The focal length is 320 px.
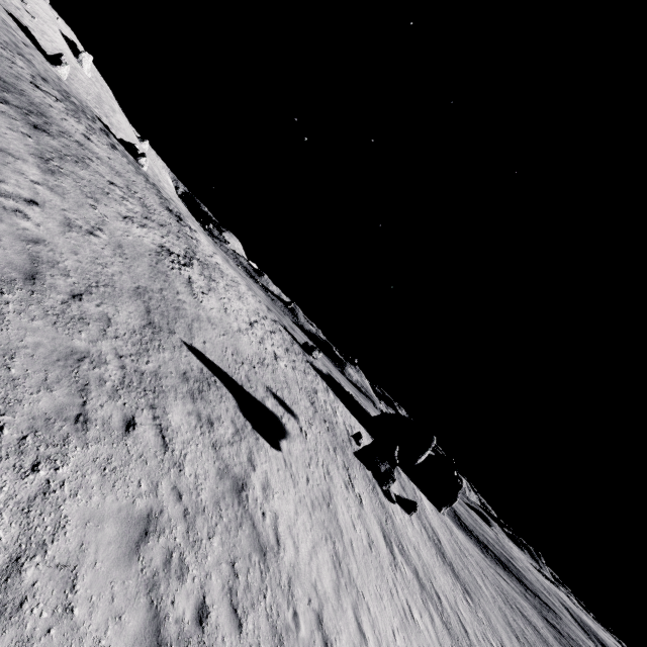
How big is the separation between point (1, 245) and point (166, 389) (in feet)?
17.6

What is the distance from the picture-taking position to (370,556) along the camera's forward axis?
16062mm

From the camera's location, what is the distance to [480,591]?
36.9 m

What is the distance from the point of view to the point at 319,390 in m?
31.0

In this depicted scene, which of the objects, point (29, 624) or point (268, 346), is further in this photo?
point (268, 346)

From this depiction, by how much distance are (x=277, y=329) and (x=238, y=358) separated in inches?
622

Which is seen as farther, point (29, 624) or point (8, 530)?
point (8, 530)

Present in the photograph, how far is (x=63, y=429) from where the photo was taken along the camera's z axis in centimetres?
612

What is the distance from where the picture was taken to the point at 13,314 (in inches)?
270

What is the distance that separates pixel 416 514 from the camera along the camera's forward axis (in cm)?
3531

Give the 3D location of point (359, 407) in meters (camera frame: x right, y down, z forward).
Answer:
(5.56, 13.08, 50.12)

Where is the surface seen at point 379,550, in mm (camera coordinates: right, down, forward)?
(3095, 12519, 17844)

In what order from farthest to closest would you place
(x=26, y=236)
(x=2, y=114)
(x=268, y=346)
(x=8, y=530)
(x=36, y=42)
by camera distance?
(x=36, y=42)
(x=268, y=346)
(x=2, y=114)
(x=26, y=236)
(x=8, y=530)

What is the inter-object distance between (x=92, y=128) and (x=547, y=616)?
4051 inches

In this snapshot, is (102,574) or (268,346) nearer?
(102,574)

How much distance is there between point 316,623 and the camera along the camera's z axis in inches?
360

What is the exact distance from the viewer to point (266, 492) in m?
11.2

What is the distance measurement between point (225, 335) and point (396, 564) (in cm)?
1672

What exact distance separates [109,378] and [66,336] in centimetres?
139

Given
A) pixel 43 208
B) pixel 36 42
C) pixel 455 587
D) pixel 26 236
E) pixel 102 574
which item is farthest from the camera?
pixel 36 42

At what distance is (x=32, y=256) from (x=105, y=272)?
2.80 m

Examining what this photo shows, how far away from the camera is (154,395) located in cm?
923

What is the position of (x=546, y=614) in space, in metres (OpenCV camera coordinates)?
(45.00, 58.68, 65.31)
